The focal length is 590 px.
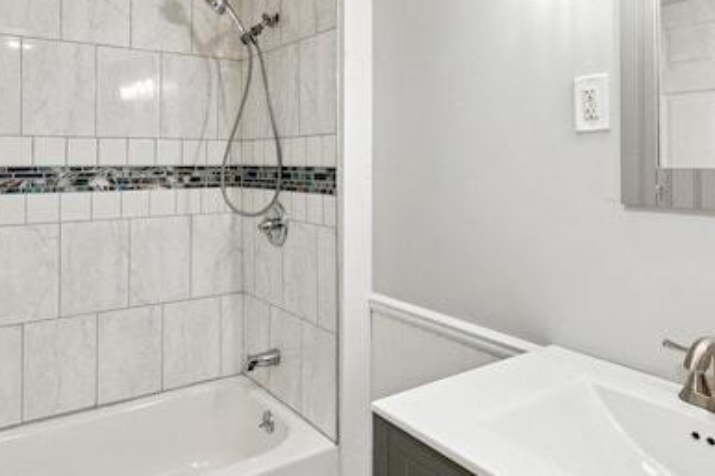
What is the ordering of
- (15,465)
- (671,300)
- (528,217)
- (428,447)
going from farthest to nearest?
(15,465) → (528,217) → (671,300) → (428,447)

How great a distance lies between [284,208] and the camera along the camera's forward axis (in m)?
2.41

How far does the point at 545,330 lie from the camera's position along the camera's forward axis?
1.61 m

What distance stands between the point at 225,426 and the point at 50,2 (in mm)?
1892

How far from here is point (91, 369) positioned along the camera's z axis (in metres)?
2.35

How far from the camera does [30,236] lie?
7.15ft

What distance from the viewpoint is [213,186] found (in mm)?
2639

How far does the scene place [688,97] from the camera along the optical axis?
4.26 ft

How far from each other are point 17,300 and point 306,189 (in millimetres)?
1184

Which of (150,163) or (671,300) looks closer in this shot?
(671,300)

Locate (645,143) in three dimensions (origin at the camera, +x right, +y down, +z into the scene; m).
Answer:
(0.64, -0.21, 1.36)

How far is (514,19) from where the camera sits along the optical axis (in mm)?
1616

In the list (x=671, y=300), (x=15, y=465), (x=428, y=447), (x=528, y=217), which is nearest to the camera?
(x=428, y=447)

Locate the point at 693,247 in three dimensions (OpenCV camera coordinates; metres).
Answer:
(0.71, 0.02, 1.31)

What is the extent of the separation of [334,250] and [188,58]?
1.12 metres

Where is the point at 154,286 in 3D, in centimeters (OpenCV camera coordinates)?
(-88, 21, 249)

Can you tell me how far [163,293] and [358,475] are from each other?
1.10m

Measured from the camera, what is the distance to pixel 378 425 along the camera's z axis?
1265 millimetres

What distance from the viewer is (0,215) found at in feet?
6.93

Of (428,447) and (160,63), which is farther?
(160,63)

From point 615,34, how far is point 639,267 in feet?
1.78

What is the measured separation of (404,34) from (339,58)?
0.24m

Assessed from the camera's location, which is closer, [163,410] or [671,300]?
[671,300]
